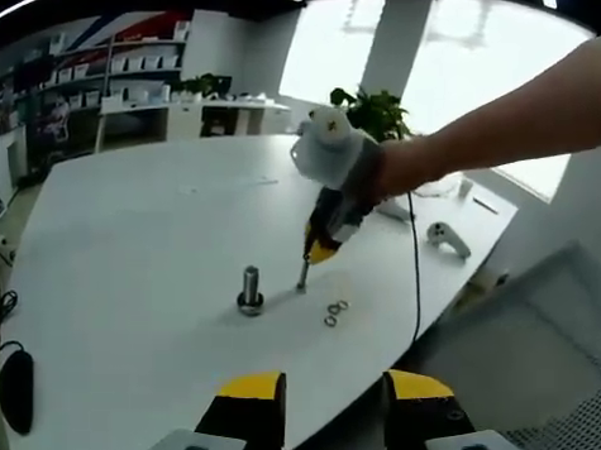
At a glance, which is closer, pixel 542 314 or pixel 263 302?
pixel 542 314

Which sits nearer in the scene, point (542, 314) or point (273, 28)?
point (542, 314)

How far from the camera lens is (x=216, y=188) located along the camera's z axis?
68.8 cm

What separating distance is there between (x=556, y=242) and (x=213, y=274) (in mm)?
2610

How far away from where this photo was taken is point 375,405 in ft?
0.855

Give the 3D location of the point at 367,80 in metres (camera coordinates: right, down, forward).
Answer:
(0.733, -1.738, 2.778)

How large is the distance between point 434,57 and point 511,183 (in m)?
1.530

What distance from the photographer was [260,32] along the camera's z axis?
14.473ft

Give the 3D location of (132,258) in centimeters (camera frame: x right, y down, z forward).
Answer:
(-29.4, 4.8, 39.7)

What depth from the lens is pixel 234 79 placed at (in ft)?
16.600

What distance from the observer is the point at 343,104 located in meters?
1.040

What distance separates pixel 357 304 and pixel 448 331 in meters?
0.151

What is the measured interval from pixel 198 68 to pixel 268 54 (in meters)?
1.473

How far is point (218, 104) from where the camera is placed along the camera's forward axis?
10.210ft

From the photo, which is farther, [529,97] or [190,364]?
[190,364]

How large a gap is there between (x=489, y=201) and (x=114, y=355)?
1.722m

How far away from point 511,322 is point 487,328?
3.8cm

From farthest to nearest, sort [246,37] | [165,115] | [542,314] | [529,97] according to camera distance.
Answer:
1. [246,37]
2. [165,115]
3. [542,314]
4. [529,97]

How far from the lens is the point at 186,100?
3017 mm

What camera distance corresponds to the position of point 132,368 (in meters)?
0.235

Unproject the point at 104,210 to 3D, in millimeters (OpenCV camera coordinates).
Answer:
(-466, -49, 510)

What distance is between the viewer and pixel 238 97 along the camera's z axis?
352.9 centimetres

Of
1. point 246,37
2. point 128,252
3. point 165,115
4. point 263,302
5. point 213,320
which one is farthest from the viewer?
point 246,37
